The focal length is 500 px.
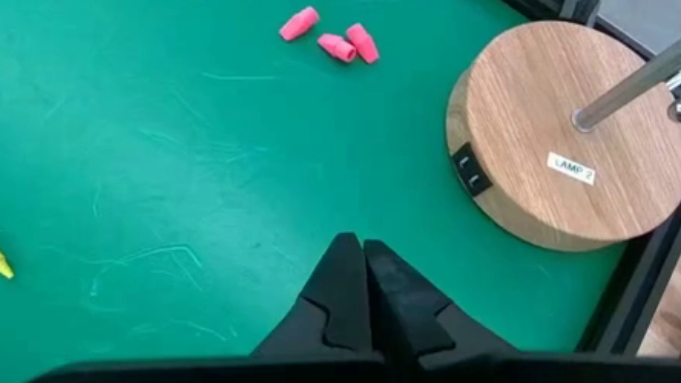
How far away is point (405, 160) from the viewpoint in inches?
12.03

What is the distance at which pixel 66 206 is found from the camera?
10.40 inches

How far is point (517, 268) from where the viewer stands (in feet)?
0.957

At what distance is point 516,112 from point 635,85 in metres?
0.059

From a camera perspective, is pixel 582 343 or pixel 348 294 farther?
pixel 582 343

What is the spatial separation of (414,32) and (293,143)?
0.386 feet

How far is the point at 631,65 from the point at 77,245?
337 millimetres

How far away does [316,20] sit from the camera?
1.070 ft

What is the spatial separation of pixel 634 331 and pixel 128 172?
0.942 ft

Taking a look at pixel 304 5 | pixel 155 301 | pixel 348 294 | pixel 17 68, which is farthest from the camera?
pixel 304 5

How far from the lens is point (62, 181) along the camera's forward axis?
0.268 metres

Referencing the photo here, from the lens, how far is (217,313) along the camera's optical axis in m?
0.258

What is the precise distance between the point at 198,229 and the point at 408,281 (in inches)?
8.14

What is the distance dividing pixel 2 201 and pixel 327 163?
17.8 centimetres

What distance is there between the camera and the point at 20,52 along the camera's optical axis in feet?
0.954

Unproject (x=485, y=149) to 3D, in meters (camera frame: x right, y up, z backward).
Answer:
(0.079, 0.023, -0.278)

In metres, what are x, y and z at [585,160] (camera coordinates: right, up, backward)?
(0.135, 0.018, -0.284)

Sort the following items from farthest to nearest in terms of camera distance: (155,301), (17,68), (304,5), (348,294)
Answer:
(304,5), (17,68), (155,301), (348,294)

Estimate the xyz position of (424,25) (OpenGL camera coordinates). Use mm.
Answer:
(56, 113, -342)

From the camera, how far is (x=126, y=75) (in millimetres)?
296

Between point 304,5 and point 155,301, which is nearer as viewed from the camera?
point 155,301

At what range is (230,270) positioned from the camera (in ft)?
0.877

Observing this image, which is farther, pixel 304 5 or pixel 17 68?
pixel 304 5
